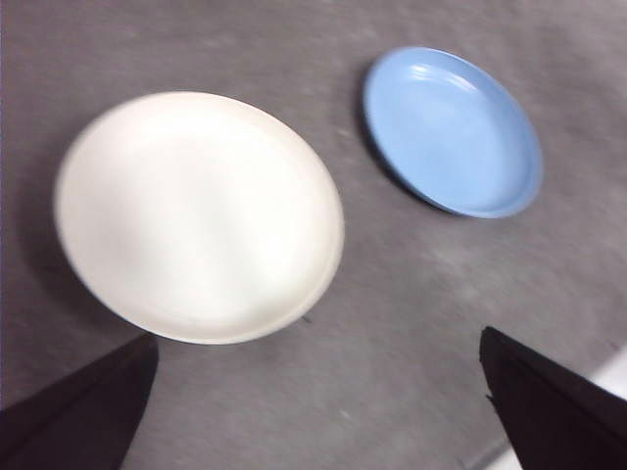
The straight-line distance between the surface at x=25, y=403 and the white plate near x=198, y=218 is 26.4 centimeters.
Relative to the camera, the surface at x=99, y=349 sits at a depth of 29.1 centimeters.
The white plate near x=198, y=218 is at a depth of 34.3 centimeters.
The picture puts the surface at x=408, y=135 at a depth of 45.7 centimeters.
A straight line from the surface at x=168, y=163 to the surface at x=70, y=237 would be 9.5 centimeters long.
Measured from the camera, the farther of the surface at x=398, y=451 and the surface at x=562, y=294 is the surface at x=562, y=294.
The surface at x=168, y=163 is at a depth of 35.1 centimeters.
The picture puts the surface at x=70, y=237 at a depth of 28.9 centimeters.
